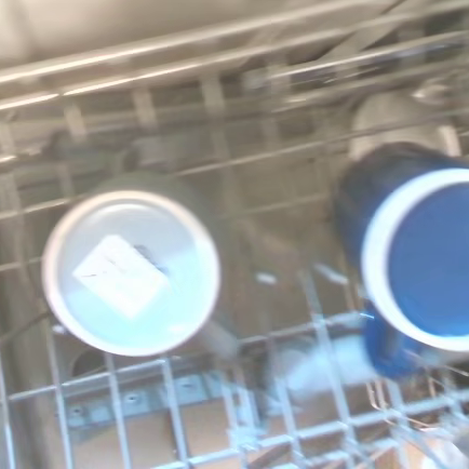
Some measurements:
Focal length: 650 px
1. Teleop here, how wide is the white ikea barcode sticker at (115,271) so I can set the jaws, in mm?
35 mm
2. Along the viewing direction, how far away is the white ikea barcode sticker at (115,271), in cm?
29.5 cm
